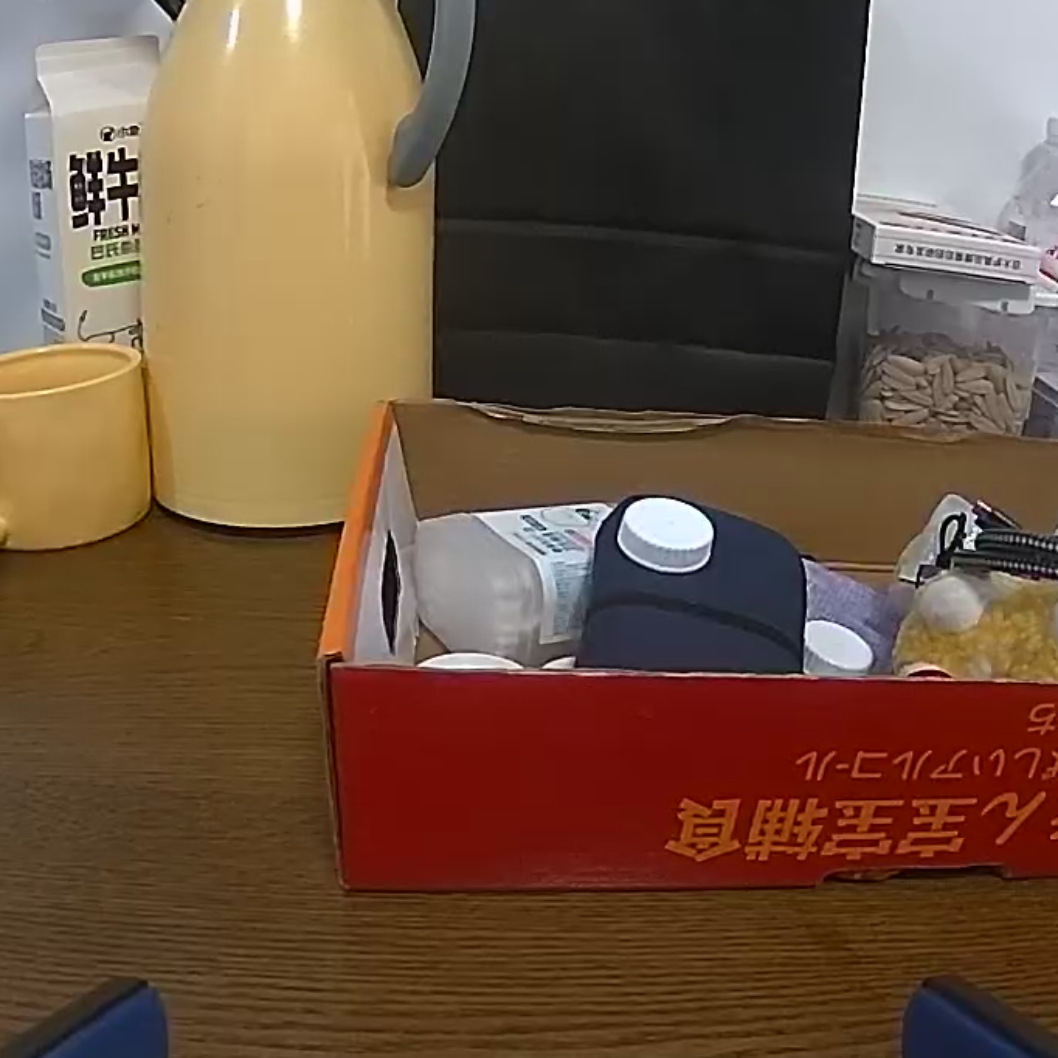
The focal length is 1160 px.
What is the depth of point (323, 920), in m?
0.298
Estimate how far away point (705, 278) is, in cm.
59.9
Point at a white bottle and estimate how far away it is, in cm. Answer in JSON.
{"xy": [500, 582], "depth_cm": 38.8}
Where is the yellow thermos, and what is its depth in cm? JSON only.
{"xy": [290, 210], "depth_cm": 45.0}
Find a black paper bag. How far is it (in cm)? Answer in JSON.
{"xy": [647, 132], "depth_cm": 56.6}
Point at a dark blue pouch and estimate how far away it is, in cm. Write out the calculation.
Pixel: (694, 613)
Endpoints: (588, 582), (804, 591)
Apparent size = sqrt((804 - 588)**2 + (591 - 582)**2) = 216 px
Actual size ~ 7.1 cm
Depth = focal length * actual size / apparent size = 1160 * 7.1 / 216 = 38.1 cm
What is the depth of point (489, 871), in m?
0.305
